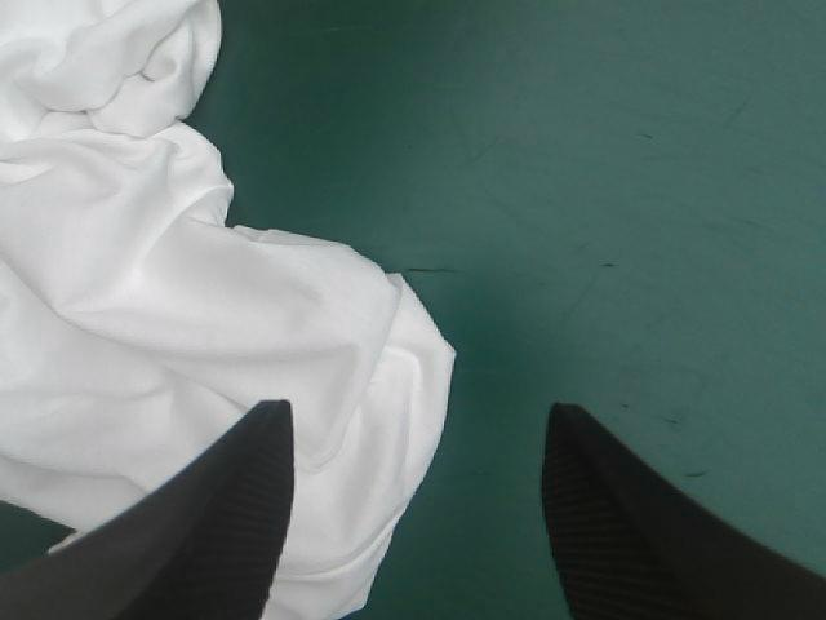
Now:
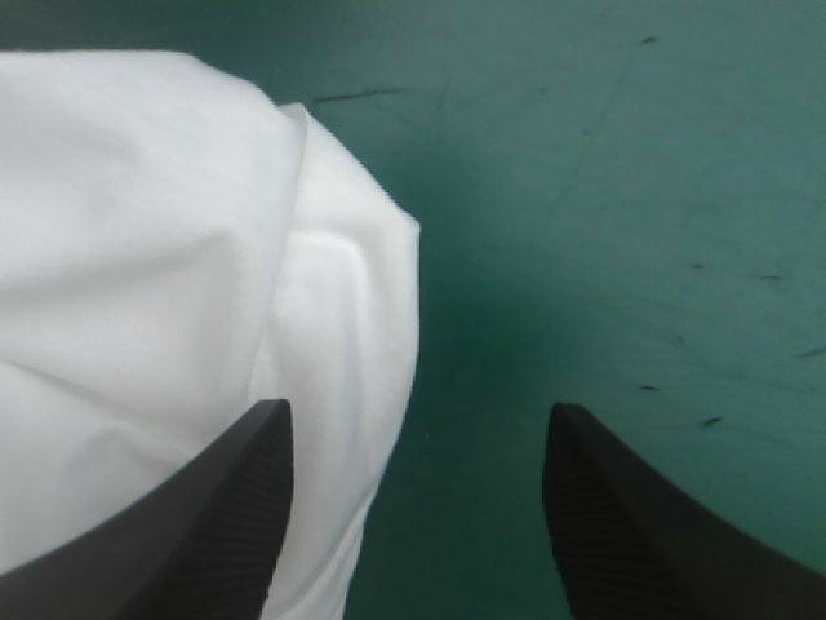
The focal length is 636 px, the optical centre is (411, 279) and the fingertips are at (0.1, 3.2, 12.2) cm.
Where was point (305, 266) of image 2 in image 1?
[388, 367]
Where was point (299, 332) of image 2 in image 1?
[378, 403]
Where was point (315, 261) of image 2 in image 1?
[394, 365]
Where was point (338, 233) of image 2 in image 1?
[409, 351]
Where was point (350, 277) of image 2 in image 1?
[411, 376]
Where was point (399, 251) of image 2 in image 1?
[441, 365]
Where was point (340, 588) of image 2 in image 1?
[372, 566]
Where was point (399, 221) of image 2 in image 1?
[444, 349]
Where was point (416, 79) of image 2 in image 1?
[467, 265]
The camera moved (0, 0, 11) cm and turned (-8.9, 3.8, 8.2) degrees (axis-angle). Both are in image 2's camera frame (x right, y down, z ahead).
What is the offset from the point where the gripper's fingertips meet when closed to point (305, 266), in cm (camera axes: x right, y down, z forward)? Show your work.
In image 1: (388, 367)
Lens distortion: small
With the camera's turn undone = (388, 367) rotated by (8.9, -3.8, -8.2) degrees = (352, 273)
Shift in x = 352 - 305 = 47 px
Pixels from centre = 352 - 411 = -59 px
Depth = (focal length · move right - pixels from centre · move ahead) / shift = (636 · 0 - (-59) · 11) / 47 = (0 - (-649)) / 47 = 649 / 47 = 13.8 cm
Right of the camera = (x - centre x) · depth / focal length = (305 - 411) · 13.8 / 636 = -2.3 cm
Down from the camera = (y - centre y) · depth / focal length = (266 - 279) · 13.8 / 636 = -0.3 cm
Offset = (right, down, depth) - fingertips = (-2.3, -0.3, 13.8) - (0.1, 3.2, 12.2) = (-2.4, -3.5, 1.6) cm
Between the fingers? no
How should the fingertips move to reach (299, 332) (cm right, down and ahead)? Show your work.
In image 1: (378, 403)
Lens distortion: small
With the camera's turn undone = (378, 403) rotated by (8.9, -3.8, -8.2) degrees = (347, 310)
Shift in x = 347 - 299 = 48 px
Pixels from centre = 347 - 411 = -64 px
Depth = (focal length · move right - pixels from centre · move ahead) / shift = (636 · 0 - (-64) · 11) / 48 = (0 - (-704)) / 48 = 704 / 48 = 14.7 cm
Right of the camera = (x - centre x) · depth / focal length = (299 - 411) · 14.7 / 636 = -2.6 cm
Down from the camera = (y - centre y) · depth / focal length = (332 - 279) · 14.7 / 636 = 1.2 cm
Offset = (right, down, depth) - fingertips = (-2.6, 1.2, 14.7) - (0.1, 3.2, 12.2) = (-2.7, -2.0, 2.5) cm
Between the fingers? no
